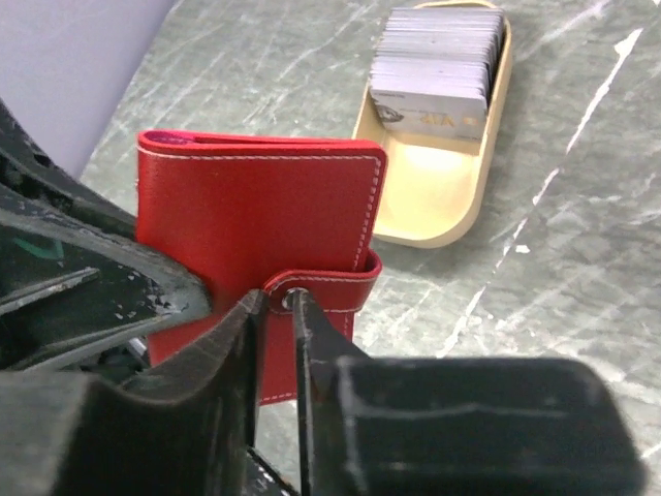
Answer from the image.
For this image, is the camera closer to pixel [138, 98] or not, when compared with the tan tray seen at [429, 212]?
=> Nope.
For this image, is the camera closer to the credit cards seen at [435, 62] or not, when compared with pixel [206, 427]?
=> Nope.
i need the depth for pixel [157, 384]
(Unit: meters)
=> Around 0.072 meters.
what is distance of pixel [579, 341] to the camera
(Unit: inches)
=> Around 12.1 inches.
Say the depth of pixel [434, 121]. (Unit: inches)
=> Around 13.9 inches.
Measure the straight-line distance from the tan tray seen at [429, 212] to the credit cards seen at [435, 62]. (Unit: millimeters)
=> Around 111 millimeters.
